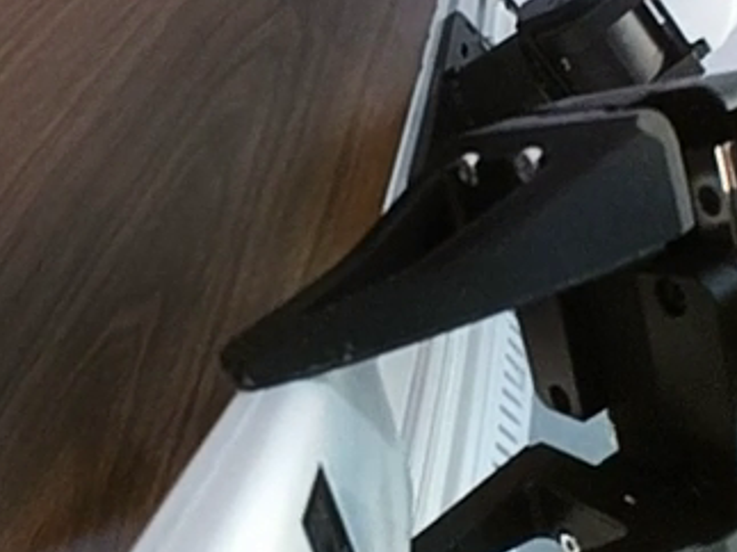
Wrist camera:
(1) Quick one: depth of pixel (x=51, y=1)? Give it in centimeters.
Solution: I'd estimate 27.3 cm.
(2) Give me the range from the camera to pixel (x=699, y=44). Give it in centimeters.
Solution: About 37.1 cm.
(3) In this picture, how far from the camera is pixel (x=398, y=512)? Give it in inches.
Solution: Maybe 5.1 in.
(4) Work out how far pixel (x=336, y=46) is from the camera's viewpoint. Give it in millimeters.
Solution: Its depth is about 410 mm.
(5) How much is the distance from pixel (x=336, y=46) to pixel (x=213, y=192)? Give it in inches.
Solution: That's roughly 5.9 in.
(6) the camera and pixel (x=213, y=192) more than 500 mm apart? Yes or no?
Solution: no
